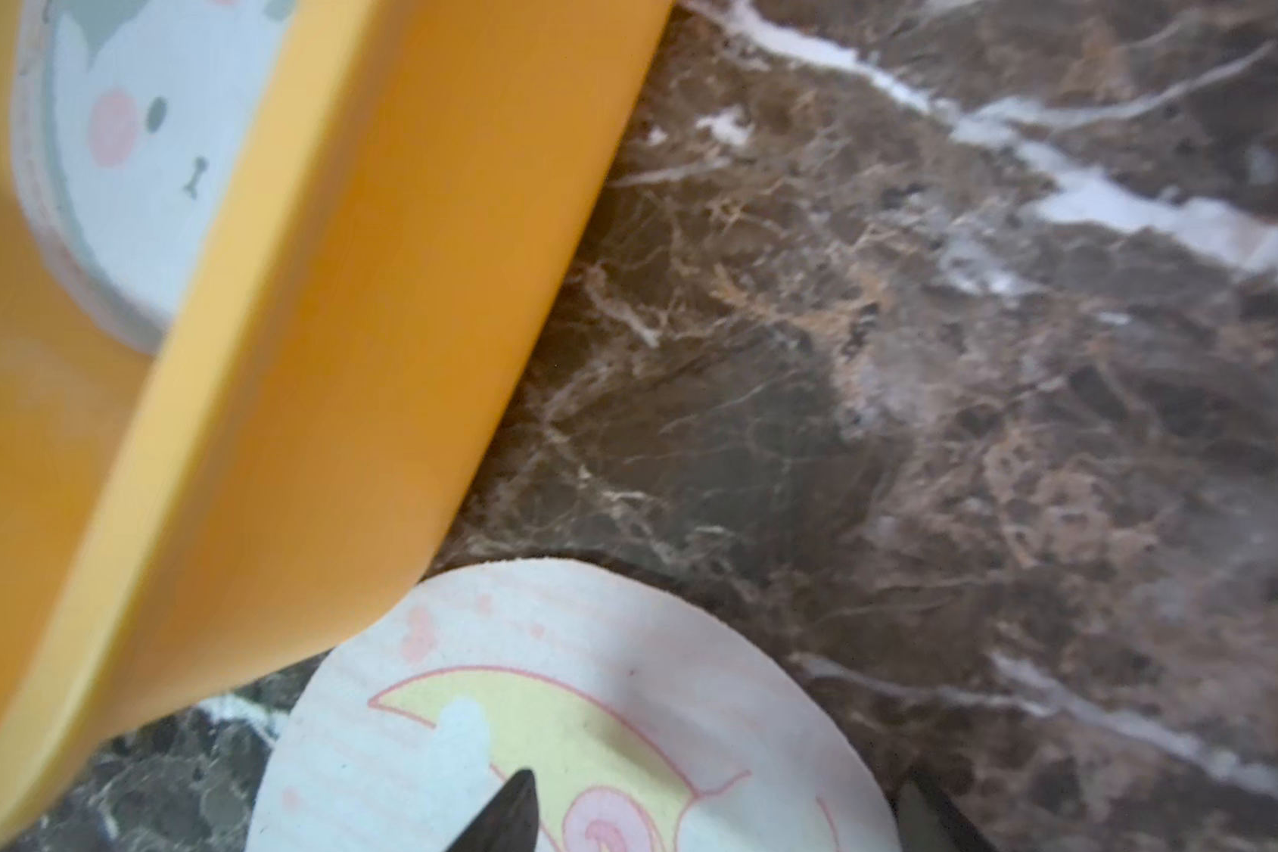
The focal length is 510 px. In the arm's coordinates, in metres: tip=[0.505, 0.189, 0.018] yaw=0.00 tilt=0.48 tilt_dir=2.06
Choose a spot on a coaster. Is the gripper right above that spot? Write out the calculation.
Coaster: at (710, 796)
Spot straight below the gripper: (750, 712)
Error right in the picture ≈ -0.008 m
Error up in the picture ≈ -0.017 m
Picture right, in the arm's axes = (cos(yaw), sin(yaw)) = (cos(0.00), sin(0.00)) = (1.000, 0.000)
Picture up, in the arm's axes = (-sin(yaw), cos(yaw)) = (0.000, 1.000)
Move = error right × picture right + error up × picture up = -0.008 × (1.000, 0.000) + (-0.017) × (0.000, 1.000) = (-0.008, -0.017) m
New position = tip + move = (0.505, 0.189) + (-0.008, -0.017) = (0.497, 0.172) m
Distance to move = √((-0.008)² + (-0.017)²) = 0.019 m
Lined up (within 0.02 m)? 0.019 < 0.02, so yes
